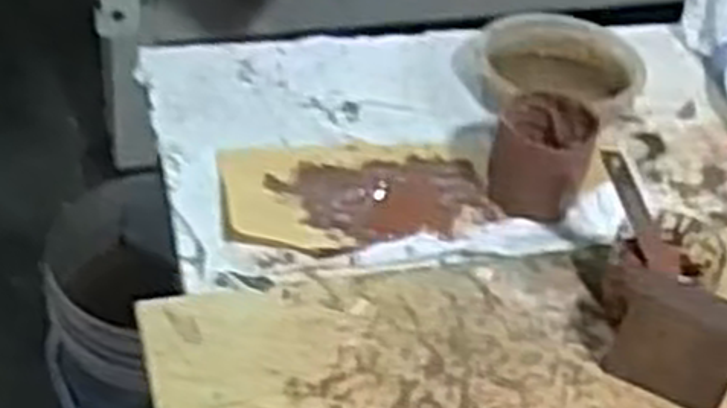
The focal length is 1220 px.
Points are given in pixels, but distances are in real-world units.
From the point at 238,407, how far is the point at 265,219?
16.7 cm

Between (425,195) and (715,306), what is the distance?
0.766 ft

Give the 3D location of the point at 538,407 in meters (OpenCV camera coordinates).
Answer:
(0.099, 0.116, 0.715)

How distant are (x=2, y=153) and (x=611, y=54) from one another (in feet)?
3.558

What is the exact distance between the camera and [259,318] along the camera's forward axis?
0.736 metres

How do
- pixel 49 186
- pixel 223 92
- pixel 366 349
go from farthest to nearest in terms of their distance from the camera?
pixel 49 186 → pixel 223 92 → pixel 366 349

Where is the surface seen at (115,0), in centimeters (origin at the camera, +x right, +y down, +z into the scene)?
(-28.0, -22.9, 134.3)

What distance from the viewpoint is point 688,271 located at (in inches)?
31.28

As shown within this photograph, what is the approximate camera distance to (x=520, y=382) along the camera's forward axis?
72.7 cm

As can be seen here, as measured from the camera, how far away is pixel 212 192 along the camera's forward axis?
2.733 feet

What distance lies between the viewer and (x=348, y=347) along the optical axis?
72.7 cm

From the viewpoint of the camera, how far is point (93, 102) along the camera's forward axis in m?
2.242

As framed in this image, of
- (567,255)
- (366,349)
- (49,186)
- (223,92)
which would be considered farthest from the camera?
(49,186)

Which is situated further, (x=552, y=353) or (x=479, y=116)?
(x=479, y=116)

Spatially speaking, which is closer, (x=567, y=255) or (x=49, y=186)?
(x=567, y=255)

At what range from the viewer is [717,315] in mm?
694

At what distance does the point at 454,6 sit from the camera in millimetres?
1937

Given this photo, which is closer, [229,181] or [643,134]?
[229,181]

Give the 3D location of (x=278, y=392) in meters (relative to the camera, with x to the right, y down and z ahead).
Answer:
(-0.049, 0.107, 0.697)

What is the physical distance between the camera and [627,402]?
2.373 feet

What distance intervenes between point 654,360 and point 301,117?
32.4 centimetres

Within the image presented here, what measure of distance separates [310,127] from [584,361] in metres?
0.278

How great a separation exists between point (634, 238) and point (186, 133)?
32.4 centimetres
